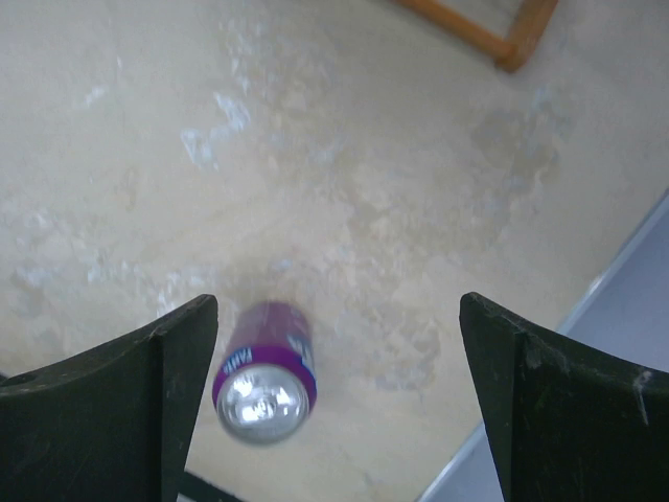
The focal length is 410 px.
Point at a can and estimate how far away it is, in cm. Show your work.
Pixel: (263, 394)
Edge pixels: (217, 372), (314, 372)
Size in pixels = 314 - 217 = 97 px
True size ≈ 5.9 cm
Depth = focal length * true size / size in pixels = 410 * 5.9 / 97 = 24.9 cm
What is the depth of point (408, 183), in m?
0.345
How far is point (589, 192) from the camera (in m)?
0.367
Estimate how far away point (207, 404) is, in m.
0.363
